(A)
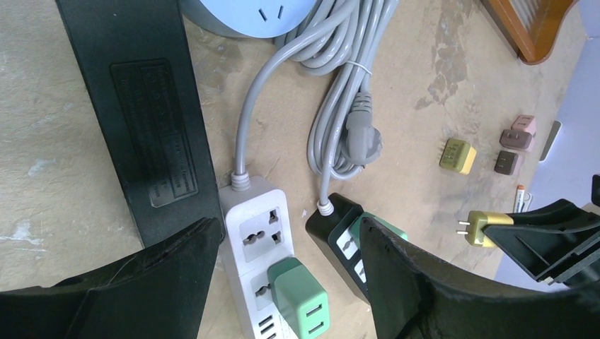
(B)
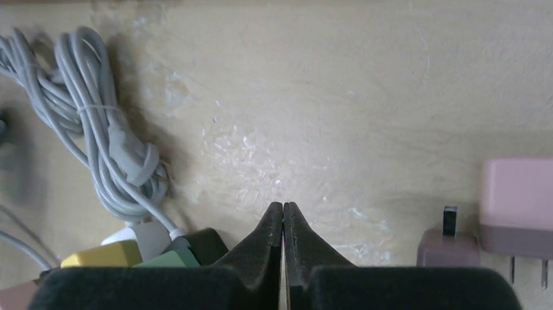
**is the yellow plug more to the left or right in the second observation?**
left

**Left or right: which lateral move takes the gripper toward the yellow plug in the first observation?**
right

